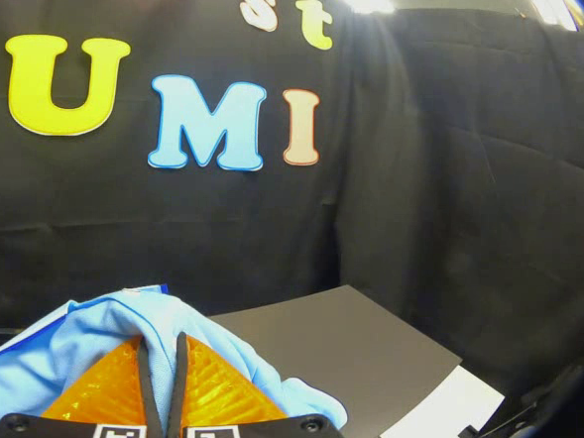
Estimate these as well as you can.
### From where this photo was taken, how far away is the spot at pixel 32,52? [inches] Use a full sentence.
The z-distance from the camera to the spot at pixel 32,52 is 19.0 in.

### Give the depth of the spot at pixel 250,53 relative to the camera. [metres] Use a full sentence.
In camera coordinates, the spot at pixel 250,53 has a depth of 0.906 m.

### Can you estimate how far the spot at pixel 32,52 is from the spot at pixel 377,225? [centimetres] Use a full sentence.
In the real scene, the spot at pixel 377,225 and the spot at pixel 32,52 are separated by 127.1 cm, point to point.

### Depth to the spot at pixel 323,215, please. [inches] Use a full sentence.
In camera coordinates, the spot at pixel 323,215 has a depth of 51.0 in.

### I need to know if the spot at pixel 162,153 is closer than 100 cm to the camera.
yes

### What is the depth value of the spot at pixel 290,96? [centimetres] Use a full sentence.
The camera is separated from the spot at pixel 290,96 by 104.2 cm.

